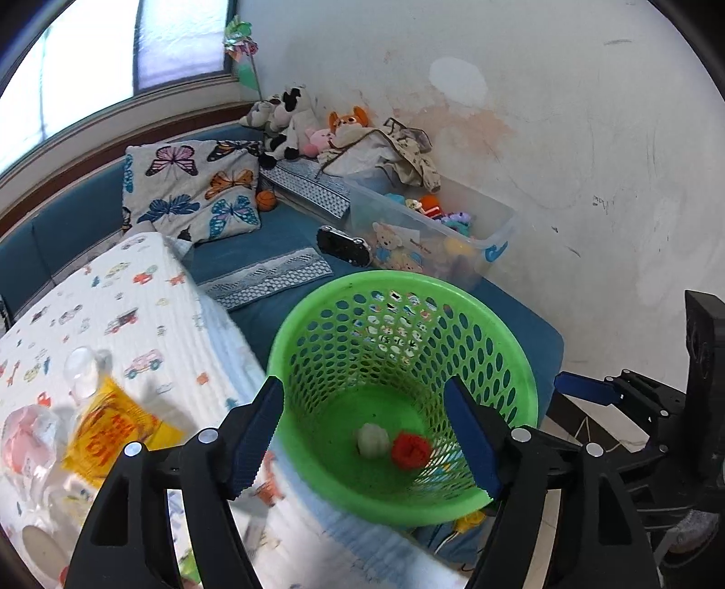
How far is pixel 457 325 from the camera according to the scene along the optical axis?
338 millimetres

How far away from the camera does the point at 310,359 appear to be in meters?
0.320

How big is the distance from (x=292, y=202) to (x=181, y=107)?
1162 mm

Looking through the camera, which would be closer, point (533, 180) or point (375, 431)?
point (375, 431)

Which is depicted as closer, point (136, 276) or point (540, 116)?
point (136, 276)

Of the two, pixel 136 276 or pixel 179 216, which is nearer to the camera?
pixel 136 276

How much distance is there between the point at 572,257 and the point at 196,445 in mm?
866

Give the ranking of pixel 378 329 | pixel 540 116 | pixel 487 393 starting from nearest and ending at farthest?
pixel 487 393, pixel 378 329, pixel 540 116

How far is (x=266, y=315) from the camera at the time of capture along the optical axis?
0.674m

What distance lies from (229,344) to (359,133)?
86.7 cm

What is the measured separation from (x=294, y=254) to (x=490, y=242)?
22.71 inches

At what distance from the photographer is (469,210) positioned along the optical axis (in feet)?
2.625

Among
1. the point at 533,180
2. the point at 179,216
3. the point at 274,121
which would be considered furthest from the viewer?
the point at 274,121

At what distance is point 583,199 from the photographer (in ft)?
1.747

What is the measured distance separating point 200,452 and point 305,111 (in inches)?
48.40

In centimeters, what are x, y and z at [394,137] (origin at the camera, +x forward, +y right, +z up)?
(79.5, 10.4, 50.3)

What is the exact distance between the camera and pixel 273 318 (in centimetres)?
66.8

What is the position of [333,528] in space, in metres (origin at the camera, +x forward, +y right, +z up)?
(0.143, -0.020, -0.162)

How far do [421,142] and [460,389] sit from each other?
2.819ft

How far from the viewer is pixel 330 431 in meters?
0.413

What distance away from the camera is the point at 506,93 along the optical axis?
0.540 m

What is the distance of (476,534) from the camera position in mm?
340

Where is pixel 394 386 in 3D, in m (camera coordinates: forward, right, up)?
(0.461, 0.055, -0.157)
